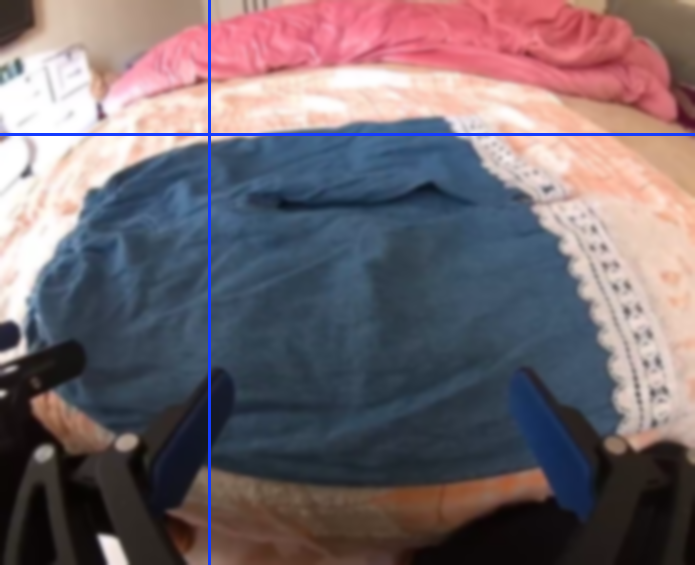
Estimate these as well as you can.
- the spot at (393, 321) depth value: 18.3 cm.
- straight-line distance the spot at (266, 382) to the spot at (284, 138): 29.7 cm.
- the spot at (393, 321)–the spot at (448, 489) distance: 9.7 cm.
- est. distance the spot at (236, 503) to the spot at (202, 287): 13.7 cm.
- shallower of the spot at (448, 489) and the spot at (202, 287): The spot at (448, 489).
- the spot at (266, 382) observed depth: 16.8 cm.
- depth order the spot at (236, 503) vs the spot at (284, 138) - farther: The spot at (284, 138).
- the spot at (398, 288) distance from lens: 19.6 cm.
